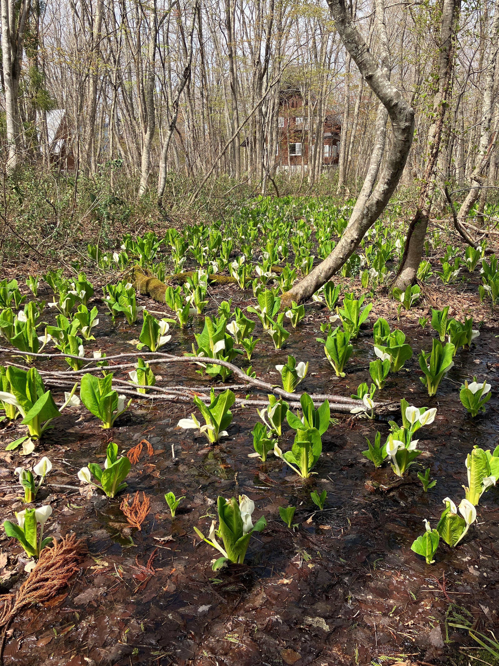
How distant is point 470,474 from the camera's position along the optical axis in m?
1.71

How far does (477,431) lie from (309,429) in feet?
3.60

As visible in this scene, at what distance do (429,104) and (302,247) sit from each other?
95.7 inches

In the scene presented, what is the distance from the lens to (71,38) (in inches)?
552

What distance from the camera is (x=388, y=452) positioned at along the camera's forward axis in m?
1.90

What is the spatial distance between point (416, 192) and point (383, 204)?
0.65 m

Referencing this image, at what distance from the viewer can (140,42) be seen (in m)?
9.44

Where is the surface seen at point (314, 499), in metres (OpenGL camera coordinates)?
(0.26, -0.66, -1.77)

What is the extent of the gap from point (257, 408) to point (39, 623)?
151 cm

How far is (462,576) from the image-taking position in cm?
148

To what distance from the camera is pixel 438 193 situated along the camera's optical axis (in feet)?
14.2

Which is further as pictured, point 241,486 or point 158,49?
point 158,49

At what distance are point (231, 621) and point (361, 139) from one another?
23620 mm

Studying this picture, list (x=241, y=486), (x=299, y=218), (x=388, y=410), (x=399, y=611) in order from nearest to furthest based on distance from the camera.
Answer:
(x=399, y=611) < (x=241, y=486) < (x=388, y=410) < (x=299, y=218)

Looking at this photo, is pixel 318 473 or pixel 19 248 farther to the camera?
pixel 19 248

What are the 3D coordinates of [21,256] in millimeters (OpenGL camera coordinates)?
(-2971, 1000, -5871)

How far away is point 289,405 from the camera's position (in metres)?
2.51

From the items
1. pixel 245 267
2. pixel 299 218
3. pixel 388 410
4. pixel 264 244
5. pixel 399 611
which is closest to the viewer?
pixel 399 611

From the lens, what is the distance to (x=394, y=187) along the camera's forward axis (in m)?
3.84

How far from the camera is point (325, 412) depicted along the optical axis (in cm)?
199

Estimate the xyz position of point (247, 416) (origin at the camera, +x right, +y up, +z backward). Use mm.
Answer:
(-13, -481, -2605)

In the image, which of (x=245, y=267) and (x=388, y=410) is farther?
(x=245, y=267)

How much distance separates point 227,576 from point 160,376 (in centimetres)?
181
